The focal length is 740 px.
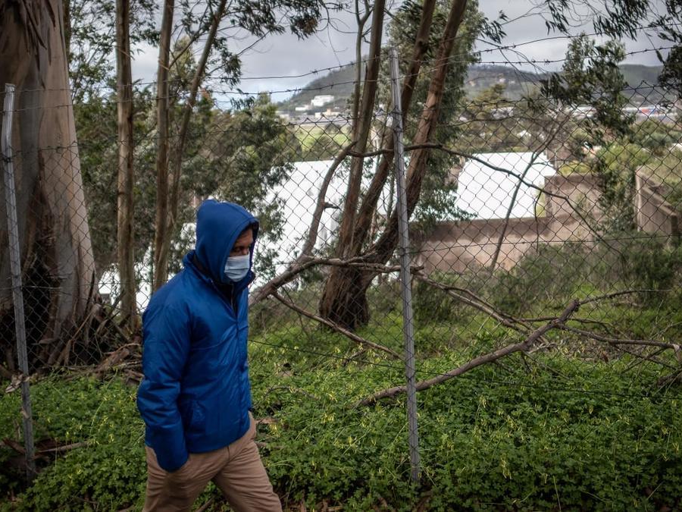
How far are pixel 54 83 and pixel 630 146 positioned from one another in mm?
11019

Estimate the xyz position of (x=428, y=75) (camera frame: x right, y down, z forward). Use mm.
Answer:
(1494, -3087, 12735)

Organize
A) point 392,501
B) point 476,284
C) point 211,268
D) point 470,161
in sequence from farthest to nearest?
1. point 476,284
2. point 470,161
3. point 392,501
4. point 211,268

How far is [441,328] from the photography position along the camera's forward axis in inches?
317

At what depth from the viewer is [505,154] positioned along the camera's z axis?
5.39 m

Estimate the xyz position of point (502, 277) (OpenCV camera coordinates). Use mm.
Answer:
(2040, 268, 9443)

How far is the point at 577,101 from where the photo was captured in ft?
15.1

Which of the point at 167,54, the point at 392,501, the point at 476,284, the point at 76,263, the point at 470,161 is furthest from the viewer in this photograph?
the point at 167,54

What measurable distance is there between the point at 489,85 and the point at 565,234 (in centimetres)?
417

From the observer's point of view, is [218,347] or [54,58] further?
[54,58]

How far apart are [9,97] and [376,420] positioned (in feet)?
9.06

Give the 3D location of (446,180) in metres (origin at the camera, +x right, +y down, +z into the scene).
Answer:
(1.68, -1.20, 11.84)

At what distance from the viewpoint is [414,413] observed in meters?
3.77

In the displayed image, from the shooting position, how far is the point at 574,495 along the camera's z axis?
144 inches

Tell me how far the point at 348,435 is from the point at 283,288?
1831 millimetres

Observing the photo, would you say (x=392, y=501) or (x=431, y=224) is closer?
(x=392, y=501)

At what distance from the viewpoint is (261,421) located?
4.55m

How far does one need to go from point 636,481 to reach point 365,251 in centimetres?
327

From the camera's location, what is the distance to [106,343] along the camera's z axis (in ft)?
20.3

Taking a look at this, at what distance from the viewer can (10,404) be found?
4.91 meters

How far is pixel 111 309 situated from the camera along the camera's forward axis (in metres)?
6.29

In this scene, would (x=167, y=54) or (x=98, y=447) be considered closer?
(x=98, y=447)

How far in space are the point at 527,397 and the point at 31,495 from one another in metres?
3.04
